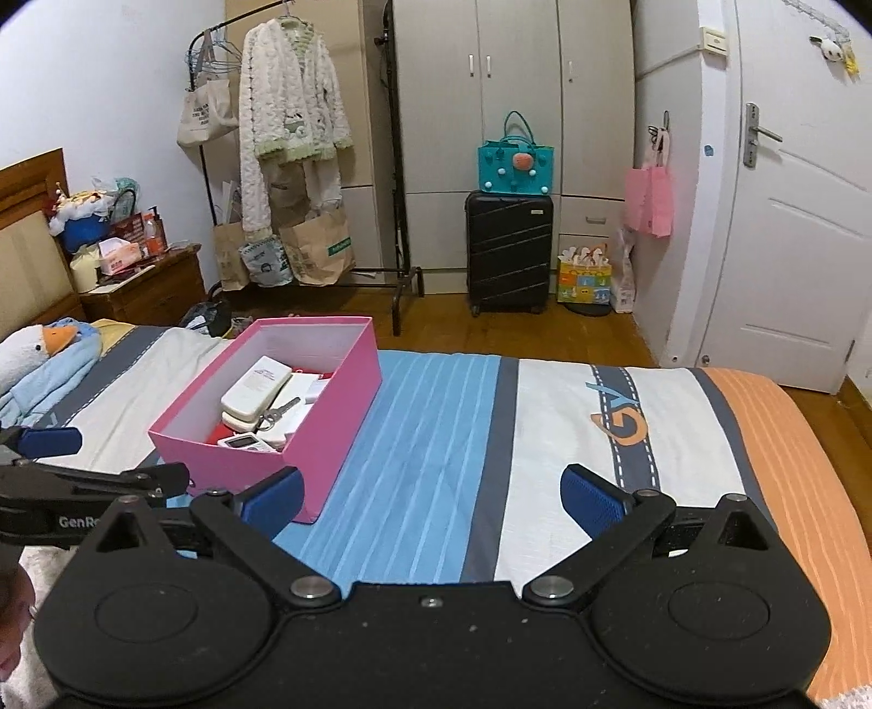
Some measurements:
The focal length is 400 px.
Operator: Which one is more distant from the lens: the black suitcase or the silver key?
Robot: the black suitcase
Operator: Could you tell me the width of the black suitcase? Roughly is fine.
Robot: 36 cm
